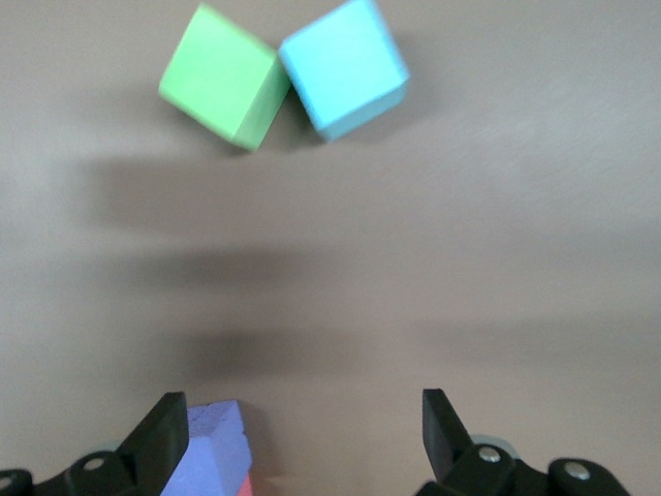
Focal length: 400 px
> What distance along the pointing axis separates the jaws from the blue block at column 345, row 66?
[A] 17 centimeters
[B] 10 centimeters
B
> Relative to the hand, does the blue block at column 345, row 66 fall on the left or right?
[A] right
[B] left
A
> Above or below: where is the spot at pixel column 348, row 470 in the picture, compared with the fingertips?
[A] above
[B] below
B
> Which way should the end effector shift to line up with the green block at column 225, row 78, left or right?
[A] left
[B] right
A
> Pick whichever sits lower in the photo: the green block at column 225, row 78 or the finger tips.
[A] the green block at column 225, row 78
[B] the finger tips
B
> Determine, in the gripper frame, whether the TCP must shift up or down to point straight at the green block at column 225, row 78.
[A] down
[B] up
B
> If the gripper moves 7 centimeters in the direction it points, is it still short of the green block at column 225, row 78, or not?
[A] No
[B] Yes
B
